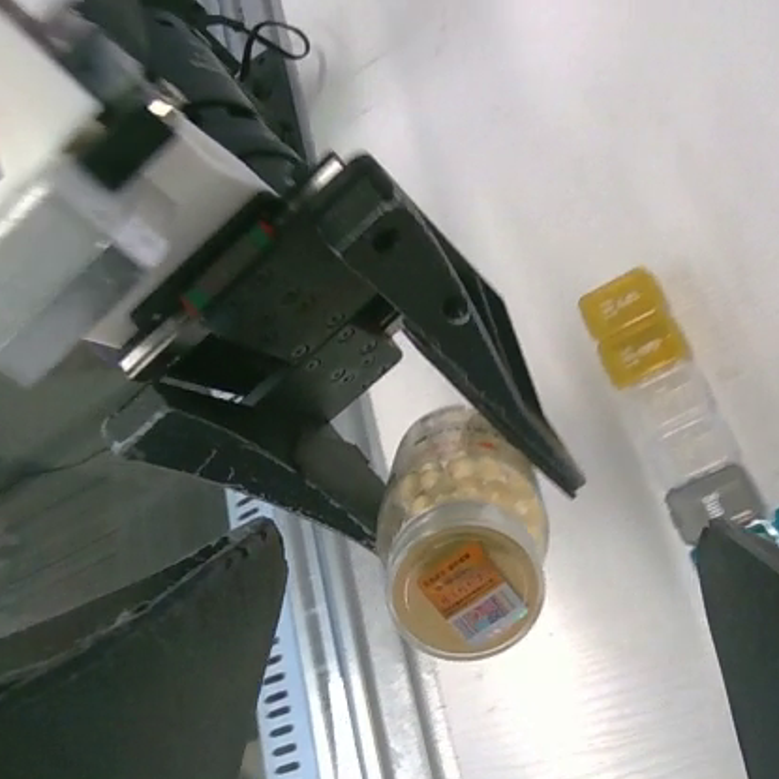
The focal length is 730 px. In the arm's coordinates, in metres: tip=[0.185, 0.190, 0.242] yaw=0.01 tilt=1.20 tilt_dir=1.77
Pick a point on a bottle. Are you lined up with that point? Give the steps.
Bottle: at (462, 532)
Spot straight below the gripper: (554, 554)
Gap right in the picture ≈ -0.018 m
Gap up in the picture ≈ 0.004 m
Picture right, in the arm's axes = (cos(yaw), sin(yaw)) = (cos(0.01), sin(0.01)) = (1.000, 0.010)
Picture up, in the arm's axes = (-sin(yaw), cos(yaw)) = (-0.010, 1.000)
Move = gap right × picture right + gap up × picture up = -0.018 × (1.000, 0.010) + 0.004 × (-0.010, 1.000) = (-0.018, 0.004) m
Goal = tip + move = (0.185, 0.190) + (-0.018, 0.004) = (0.167, 0.194) m
Distance to move = √((-0.018)² + 0.004²) = 0.018 m
Lined up (within 0.02 m)? 0.018 < 0.02, so yes
